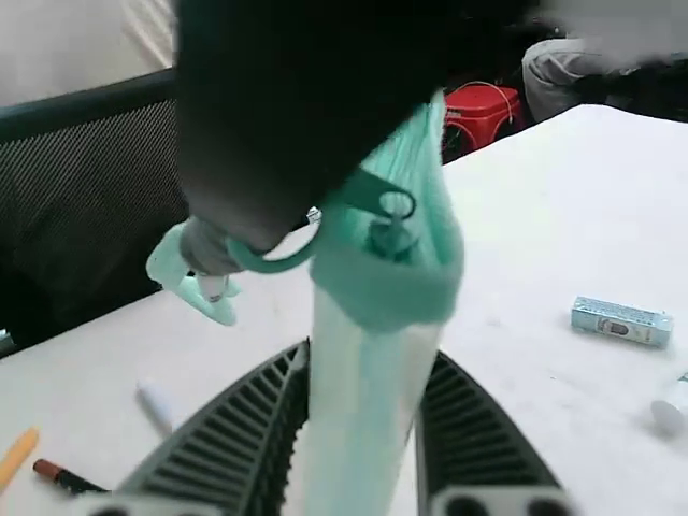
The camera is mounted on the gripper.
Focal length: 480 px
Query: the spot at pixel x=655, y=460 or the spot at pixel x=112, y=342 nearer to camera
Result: the spot at pixel x=655, y=460
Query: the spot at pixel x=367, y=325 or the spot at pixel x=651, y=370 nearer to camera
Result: the spot at pixel x=367, y=325
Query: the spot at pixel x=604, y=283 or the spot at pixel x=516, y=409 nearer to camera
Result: the spot at pixel x=516, y=409
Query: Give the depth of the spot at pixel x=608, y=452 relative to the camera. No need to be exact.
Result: ~10 inches
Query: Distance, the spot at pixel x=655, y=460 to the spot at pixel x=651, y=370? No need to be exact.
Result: ~2 inches
